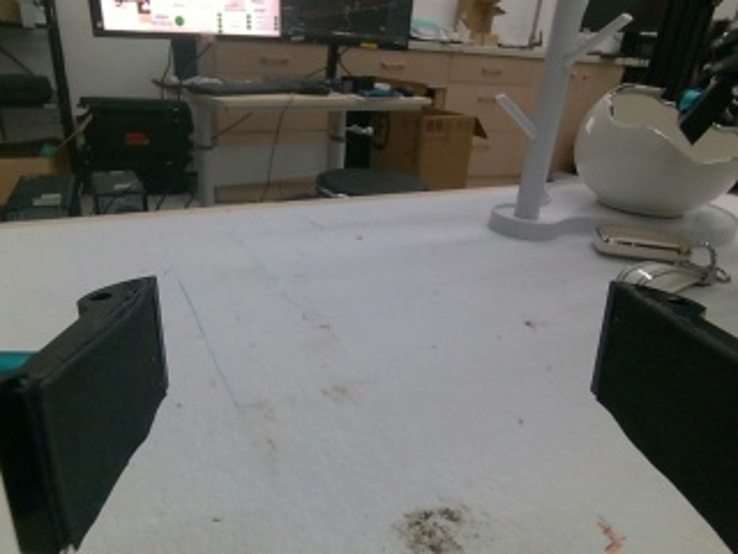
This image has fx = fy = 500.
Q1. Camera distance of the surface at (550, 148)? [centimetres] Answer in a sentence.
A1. The surface at (550, 148) has a depth from the camera of 42.4 cm.

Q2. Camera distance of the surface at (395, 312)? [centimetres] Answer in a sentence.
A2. The surface at (395, 312) has a depth from the camera of 30.2 cm.

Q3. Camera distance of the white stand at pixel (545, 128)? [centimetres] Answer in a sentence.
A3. The white stand at pixel (545, 128) has a depth from the camera of 41.6 cm.

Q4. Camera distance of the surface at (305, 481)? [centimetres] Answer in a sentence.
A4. The surface at (305, 481) has a depth from the camera of 17.4 cm.

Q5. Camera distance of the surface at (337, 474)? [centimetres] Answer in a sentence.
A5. The surface at (337, 474) has a depth from the camera of 17.9 cm.

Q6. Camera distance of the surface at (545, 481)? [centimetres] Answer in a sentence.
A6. The surface at (545, 481) has a depth from the camera of 18.7 cm.

